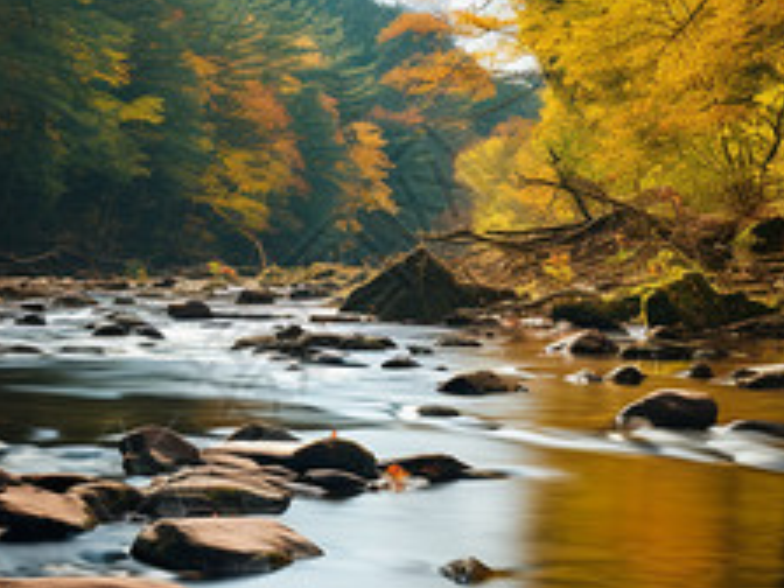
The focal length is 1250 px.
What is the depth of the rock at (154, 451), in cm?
545.9
